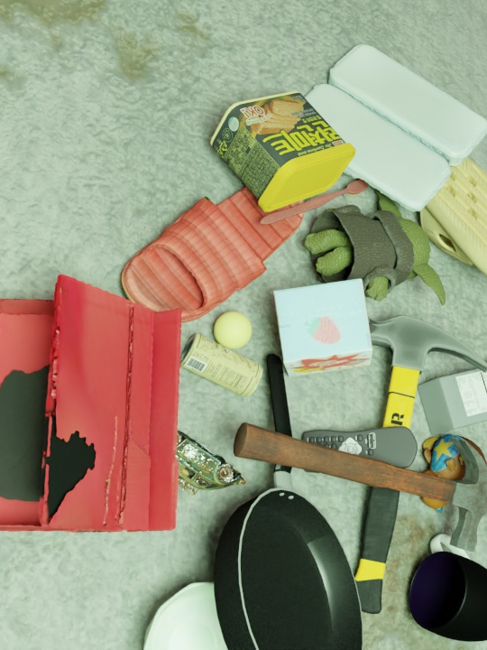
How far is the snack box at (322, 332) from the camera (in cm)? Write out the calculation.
Endpoints: (278, 334), (369, 321)
Real size ≈ 9.7 cm
Size in pixels = √((369 − 278)² + (334 − 321)²) = 92 px
Focal length ≈ 830 px
Distance = focal length × real size ÷ size in pixels = 830 × 9.7 ÷ 92 = 87.5 cm
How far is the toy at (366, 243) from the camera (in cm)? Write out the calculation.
Endpoints: (303, 244), (430, 244)
Real size ≈ 14.6 cm
Size in pixels = 430 − 303 = 127 px
Distance = focal length × real size ÷ size in pixels = 830 × 14.6 ÷ 127 = 95.4 cm
